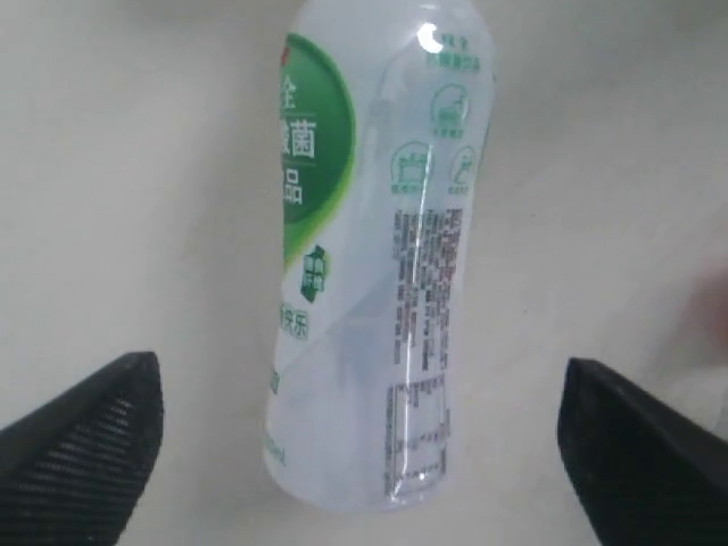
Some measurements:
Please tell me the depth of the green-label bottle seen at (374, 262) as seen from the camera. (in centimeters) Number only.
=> 15
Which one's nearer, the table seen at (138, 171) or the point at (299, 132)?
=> point at (299, 132)
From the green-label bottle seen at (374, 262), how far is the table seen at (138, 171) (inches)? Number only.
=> 5
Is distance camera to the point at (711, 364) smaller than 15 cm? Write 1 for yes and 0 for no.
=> 0
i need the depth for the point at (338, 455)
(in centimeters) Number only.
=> 16
